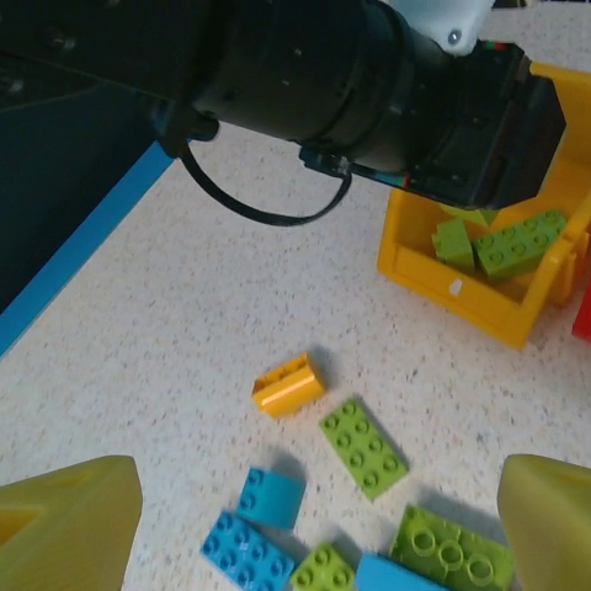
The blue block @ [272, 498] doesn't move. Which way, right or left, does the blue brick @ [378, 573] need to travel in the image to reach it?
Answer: left
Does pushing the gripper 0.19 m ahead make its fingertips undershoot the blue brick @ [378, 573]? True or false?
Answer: false
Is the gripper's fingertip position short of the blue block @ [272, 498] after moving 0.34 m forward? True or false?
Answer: false
